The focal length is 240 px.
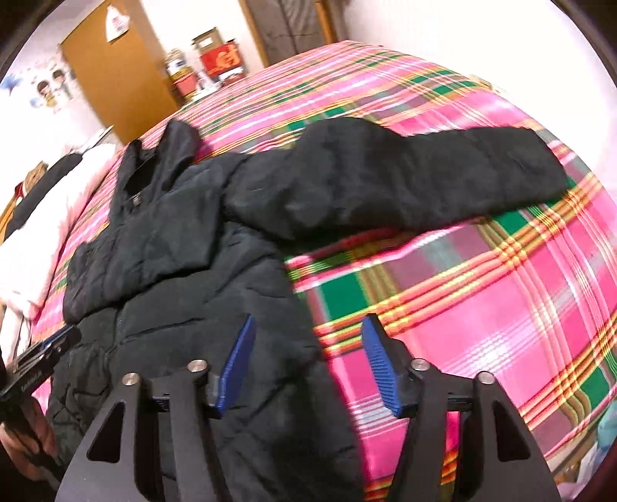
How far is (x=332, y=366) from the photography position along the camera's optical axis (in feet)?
0.566

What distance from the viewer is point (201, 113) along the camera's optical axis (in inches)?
27.80

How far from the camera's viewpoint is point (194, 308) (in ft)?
0.651

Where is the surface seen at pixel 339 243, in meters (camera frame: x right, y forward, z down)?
(0.032, 0.230, -0.015)

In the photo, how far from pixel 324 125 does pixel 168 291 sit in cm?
25.3

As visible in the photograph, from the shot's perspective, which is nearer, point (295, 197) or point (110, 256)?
point (295, 197)

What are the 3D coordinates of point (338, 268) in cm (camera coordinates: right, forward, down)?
(2.9, 21.6, 0.9)

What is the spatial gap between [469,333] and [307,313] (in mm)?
136

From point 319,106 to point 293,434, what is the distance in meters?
0.522

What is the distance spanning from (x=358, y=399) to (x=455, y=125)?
0.366 metres

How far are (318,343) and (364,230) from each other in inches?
4.57

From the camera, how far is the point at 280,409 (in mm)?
135

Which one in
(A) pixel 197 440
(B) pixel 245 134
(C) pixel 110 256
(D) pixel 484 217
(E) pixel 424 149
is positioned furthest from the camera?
(B) pixel 245 134

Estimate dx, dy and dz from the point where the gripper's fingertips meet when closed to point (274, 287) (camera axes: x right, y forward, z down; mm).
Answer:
(-28, 63, -13)

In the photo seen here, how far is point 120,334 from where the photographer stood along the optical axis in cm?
21.5

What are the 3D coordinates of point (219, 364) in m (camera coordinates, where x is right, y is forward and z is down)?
(-0.030, 0.072, 0.036)

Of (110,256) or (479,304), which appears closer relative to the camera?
(479,304)

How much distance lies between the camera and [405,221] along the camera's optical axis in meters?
0.201

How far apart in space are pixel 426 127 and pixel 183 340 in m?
0.402

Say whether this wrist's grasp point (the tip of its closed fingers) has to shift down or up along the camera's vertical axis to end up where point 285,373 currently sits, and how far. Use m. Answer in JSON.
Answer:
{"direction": "down", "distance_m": 0.043}

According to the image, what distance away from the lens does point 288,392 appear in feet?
0.464

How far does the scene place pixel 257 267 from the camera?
20.6 centimetres

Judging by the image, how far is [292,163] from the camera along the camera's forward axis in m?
0.229

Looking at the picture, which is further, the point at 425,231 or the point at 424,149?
the point at 424,149

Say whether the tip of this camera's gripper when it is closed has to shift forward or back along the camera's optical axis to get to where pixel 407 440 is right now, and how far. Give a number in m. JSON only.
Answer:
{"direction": "back", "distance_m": 0.087}

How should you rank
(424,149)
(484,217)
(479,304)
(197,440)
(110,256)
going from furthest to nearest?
(110,256) → (424,149) → (484,217) → (479,304) → (197,440)

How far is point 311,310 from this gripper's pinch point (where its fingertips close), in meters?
0.074
